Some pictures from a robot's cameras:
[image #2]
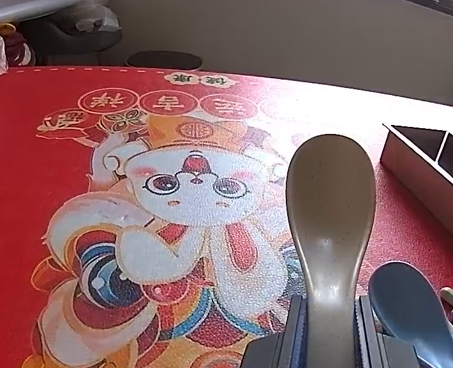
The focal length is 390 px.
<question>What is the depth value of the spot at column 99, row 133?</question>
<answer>371 mm.</answer>
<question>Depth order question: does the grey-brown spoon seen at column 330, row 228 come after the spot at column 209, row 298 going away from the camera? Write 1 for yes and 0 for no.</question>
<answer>0</answer>
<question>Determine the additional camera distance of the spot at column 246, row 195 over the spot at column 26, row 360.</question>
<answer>140 mm.</answer>
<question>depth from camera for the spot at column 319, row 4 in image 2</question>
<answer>1190 mm.</answer>
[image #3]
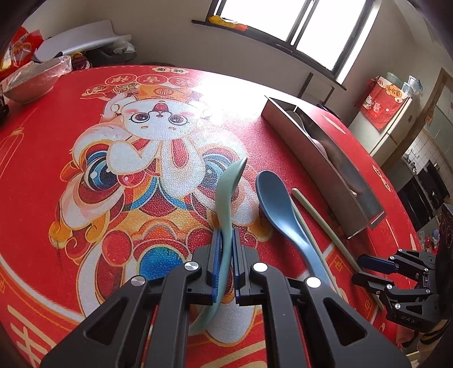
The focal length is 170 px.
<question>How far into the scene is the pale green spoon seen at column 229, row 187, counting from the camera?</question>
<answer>139 mm.</answer>
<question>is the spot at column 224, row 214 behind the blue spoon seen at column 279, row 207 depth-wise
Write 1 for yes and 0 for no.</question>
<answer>0</answer>
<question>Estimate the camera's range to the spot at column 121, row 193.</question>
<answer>129 mm.</answer>
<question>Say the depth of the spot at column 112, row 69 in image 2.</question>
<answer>549 mm.</answer>
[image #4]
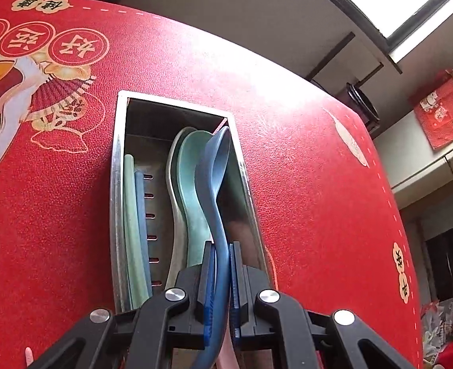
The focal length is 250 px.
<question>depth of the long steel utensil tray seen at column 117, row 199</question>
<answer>121 mm.</answer>
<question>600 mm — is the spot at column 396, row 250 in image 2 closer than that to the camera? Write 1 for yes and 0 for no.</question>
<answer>1</answer>
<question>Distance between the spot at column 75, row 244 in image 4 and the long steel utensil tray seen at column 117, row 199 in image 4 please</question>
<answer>50 mm.</answer>
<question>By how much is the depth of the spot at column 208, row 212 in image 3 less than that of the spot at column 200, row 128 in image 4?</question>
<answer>55 mm.</answer>
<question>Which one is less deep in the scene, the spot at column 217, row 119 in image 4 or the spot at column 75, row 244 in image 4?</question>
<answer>The spot at column 75, row 244 in image 4.</answer>
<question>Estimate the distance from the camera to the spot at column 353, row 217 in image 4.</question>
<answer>311 mm.</answer>
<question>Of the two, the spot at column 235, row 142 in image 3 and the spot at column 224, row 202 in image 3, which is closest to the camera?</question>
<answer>The spot at column 224, row 202 in image 3.</answer>
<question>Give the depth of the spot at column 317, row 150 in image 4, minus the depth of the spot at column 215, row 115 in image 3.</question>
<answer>81 mm.</answer>
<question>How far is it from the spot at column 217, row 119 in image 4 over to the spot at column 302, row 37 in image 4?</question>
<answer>1159 mm.</answer>
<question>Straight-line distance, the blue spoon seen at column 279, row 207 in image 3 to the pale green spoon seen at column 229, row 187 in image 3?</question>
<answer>54 mm.</answer>
